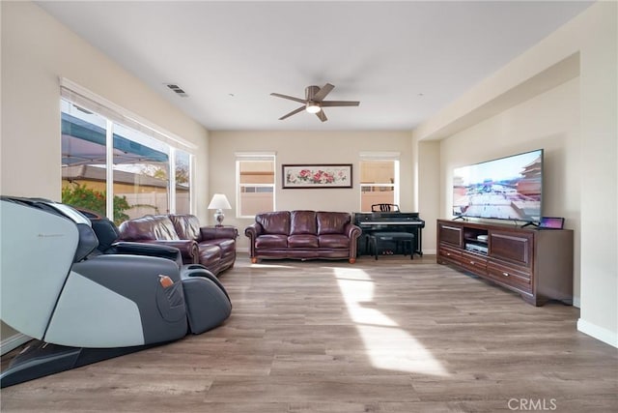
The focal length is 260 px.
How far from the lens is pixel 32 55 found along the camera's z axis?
6.44ft

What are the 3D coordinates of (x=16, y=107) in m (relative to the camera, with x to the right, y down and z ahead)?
(-2.12, -0.72, 1.86)

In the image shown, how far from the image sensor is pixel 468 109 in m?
3.55

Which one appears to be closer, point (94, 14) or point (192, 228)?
point (94, 14)

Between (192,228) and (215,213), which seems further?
(215,213)

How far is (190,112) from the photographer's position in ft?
14.3

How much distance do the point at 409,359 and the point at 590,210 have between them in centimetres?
182

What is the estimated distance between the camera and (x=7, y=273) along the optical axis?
1.50 metres

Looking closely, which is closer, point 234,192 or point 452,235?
point 452,235

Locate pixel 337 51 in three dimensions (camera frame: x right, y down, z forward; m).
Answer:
(0.29, -1.56, 2.58)

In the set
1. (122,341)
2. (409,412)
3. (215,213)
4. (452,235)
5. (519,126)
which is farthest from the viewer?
(215,213)

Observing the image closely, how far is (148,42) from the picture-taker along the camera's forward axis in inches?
95.8

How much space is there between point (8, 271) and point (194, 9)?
7.14ft

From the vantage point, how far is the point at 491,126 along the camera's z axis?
3766 millimetres

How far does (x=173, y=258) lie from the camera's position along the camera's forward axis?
2.27 meters

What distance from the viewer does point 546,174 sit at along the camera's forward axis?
2906mm

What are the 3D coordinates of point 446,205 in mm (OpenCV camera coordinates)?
(2698, -19, 5020)

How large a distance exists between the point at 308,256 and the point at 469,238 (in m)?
2.50

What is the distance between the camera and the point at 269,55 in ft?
8.66

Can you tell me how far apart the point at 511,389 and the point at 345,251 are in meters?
3.17

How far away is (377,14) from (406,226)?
3.87 metres

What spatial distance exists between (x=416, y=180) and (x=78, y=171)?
534cm

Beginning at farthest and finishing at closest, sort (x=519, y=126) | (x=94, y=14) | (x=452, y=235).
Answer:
(x=452, y=235), (x=519, y=126), (x=94, y=14)
